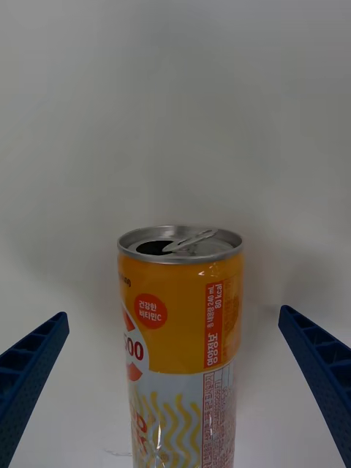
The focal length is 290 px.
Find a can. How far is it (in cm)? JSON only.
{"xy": [180, 344], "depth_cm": 10.2}
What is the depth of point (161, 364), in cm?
10.6
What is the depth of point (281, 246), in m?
0.136
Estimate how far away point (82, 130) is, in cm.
14.8
